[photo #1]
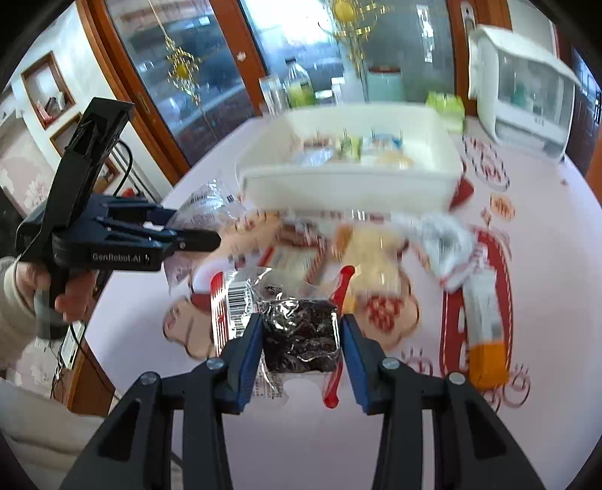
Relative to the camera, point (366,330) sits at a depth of 22.3 centimetres.
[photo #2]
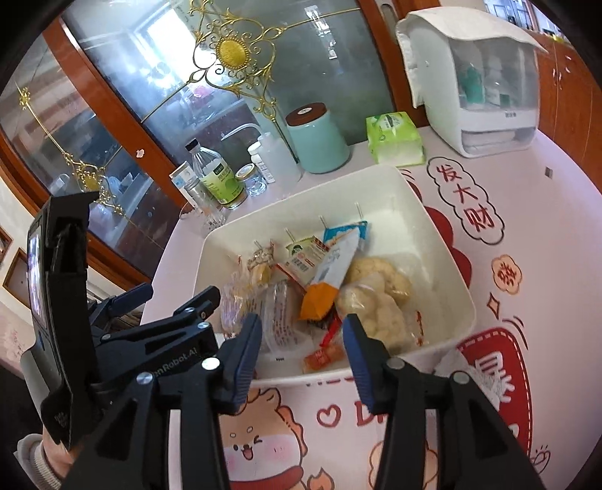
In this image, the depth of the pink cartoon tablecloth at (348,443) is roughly 19.5 centimetres.
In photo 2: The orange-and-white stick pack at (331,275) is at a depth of 25.7 centimetres.
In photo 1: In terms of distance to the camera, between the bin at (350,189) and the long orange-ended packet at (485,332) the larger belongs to the bin.
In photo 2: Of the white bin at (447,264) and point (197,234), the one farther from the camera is point (197,234).
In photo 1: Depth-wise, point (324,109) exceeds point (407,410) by 34.7 centimetres.
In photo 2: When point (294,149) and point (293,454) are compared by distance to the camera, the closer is point (293,454).
